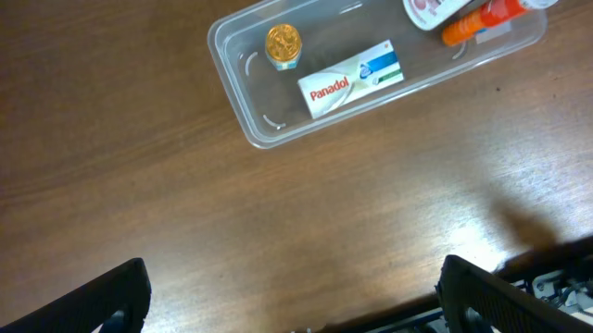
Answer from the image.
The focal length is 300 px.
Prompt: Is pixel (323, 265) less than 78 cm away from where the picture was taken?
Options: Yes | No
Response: Yes

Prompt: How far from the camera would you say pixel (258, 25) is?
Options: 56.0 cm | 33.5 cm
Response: 33.5 cm

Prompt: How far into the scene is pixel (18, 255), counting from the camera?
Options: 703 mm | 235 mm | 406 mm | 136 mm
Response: 406 mm

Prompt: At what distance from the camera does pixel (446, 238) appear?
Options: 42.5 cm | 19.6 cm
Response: 42.5 cm

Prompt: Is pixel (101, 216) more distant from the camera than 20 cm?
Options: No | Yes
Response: Yes

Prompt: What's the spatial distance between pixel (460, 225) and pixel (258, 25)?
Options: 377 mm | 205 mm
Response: 377 mm

